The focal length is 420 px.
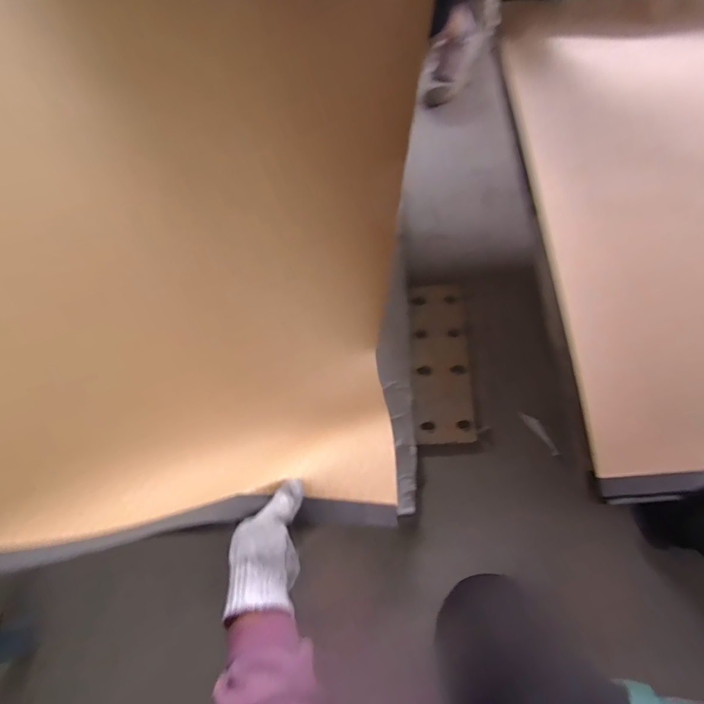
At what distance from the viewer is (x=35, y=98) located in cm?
58.8

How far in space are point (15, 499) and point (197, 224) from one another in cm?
43.4

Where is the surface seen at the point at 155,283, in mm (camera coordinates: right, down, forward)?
(-289, -100, 669)

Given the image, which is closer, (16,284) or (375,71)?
(16,284)

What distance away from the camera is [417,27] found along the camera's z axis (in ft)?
2.062

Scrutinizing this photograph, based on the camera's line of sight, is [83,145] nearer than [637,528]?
Yes

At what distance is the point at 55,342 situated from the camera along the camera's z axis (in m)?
0.566

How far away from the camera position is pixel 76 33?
0.604 metres

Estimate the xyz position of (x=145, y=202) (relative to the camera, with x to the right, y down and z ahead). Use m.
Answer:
(-0.300, -0.218, 0.665)

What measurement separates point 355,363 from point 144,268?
36.2 cm

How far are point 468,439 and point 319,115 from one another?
0.645 meters

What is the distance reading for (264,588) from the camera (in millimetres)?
404

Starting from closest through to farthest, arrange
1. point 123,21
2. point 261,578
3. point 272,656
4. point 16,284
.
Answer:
point 272,656 → point 261,578 → point 16,284 → point 123,21

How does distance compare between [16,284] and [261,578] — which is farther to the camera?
[16,284]

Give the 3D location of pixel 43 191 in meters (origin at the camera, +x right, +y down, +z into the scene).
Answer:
(-0.392, -0.203, 0.593)

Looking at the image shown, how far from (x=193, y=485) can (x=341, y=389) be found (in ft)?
0.931

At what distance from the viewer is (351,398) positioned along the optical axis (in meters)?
0.782

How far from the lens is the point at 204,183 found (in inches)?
27.50

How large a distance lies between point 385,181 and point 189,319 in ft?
1.263

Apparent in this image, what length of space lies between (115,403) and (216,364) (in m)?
0.154

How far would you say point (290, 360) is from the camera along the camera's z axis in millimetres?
759

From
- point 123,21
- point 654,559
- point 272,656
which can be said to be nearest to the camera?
point 272,656

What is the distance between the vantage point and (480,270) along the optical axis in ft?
3.124
